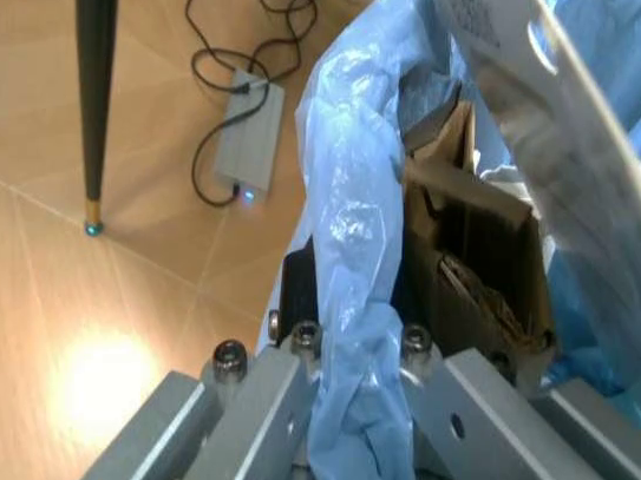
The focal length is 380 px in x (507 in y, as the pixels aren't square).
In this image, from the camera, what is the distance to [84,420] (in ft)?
2.17

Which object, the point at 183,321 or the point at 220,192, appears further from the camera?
the point at 220,192

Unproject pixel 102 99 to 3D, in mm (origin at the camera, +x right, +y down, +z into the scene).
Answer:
(-318, -153, 544)

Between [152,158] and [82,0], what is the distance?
0.44m

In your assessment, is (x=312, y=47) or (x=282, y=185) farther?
(x=312, y=47)

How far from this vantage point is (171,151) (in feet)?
2.93

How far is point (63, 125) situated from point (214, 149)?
32.9 centimetres

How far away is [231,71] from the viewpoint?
3.367ft

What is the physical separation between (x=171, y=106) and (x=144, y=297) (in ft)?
1.23

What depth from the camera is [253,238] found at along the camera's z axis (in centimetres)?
89.3

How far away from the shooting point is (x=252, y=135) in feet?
3.07

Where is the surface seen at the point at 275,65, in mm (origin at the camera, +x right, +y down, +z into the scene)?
(-128, -375, 1095)

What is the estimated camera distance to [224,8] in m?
1.10

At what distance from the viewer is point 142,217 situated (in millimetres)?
820

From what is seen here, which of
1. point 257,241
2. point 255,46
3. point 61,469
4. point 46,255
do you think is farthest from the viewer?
point 255,46

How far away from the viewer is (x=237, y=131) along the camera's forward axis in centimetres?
92.5

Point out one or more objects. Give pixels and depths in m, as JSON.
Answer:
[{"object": "power strip", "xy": [250, 135], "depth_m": 0.936}]

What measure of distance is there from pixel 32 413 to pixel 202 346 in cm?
29.8
